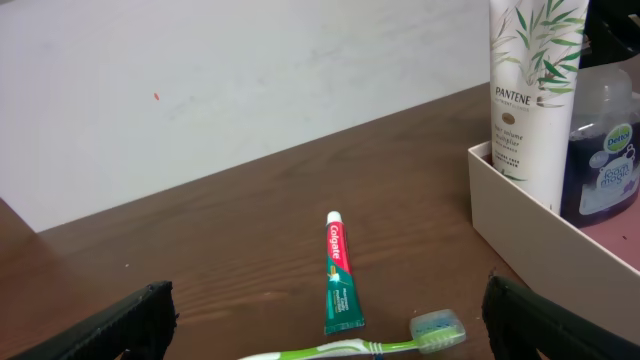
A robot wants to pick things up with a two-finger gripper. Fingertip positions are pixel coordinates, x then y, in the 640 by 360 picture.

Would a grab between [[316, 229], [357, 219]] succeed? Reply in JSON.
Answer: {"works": false, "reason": "off_balance"}

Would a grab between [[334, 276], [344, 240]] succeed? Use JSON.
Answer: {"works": false, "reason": "too_narrow"}

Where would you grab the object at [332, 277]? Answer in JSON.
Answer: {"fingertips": [[321, 270], [361, 263]]}

